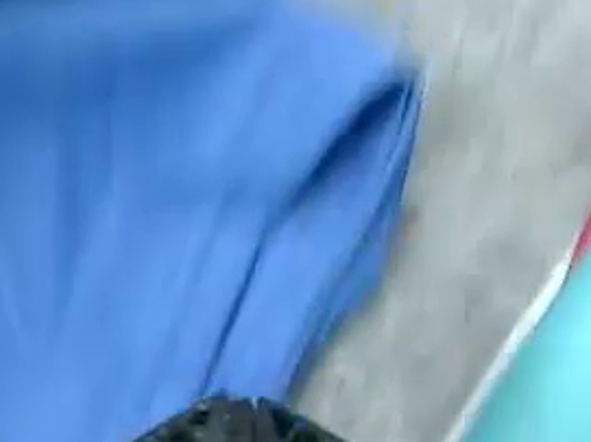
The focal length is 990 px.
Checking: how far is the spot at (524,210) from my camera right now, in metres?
Depth: 0.257 metres.

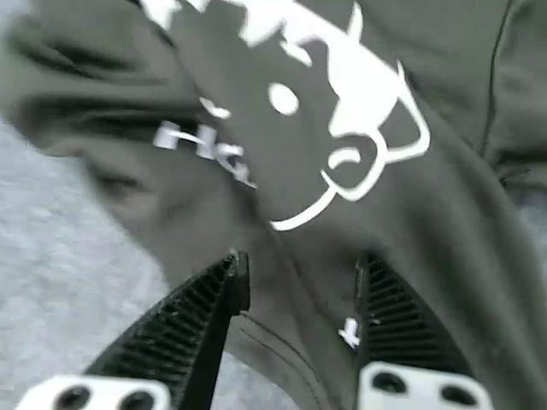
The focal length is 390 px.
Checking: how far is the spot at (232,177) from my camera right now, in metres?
Depth: 0.147 metres.

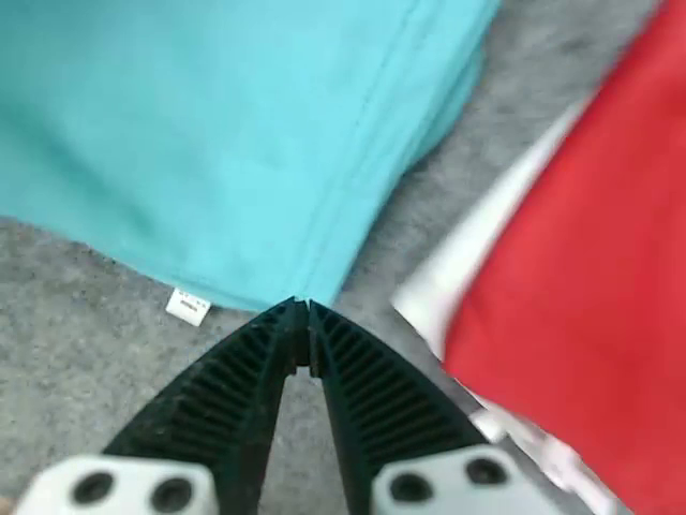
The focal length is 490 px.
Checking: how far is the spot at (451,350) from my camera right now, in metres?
Depth: 0.159 metres.

